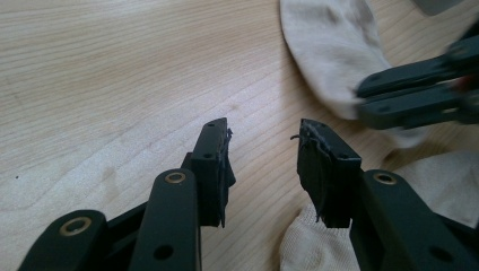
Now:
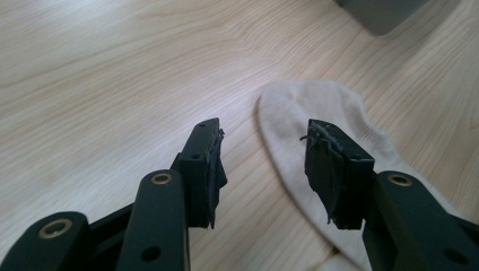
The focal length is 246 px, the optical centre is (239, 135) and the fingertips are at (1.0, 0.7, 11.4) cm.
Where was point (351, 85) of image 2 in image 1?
[393, 54]
